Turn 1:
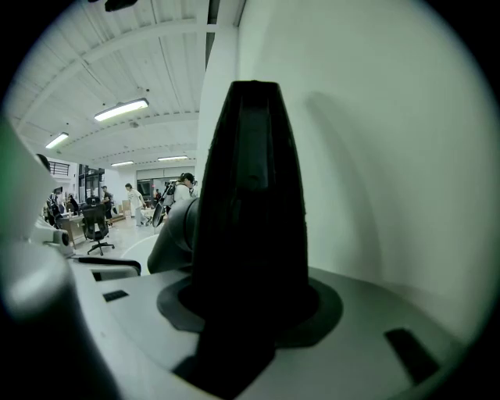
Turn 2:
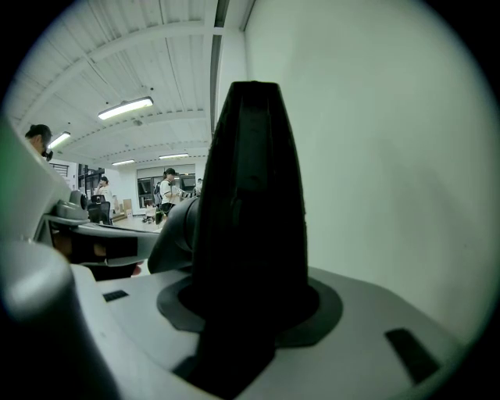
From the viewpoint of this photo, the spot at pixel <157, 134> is 2.92 meters away.
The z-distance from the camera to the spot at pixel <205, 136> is 3.71 meters.
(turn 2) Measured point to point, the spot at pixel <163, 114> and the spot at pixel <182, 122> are 0.62 meters apart.
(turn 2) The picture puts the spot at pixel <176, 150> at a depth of 4.10 meters.
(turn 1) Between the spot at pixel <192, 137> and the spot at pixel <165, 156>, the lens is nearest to the spot at pixel <192, 137>.
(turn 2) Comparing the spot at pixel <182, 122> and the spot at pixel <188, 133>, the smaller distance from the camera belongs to the spot at pixel <182, 122>.
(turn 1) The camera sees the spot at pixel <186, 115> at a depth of 2.19 meters.
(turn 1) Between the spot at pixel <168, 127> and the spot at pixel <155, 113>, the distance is 0.72 meters.
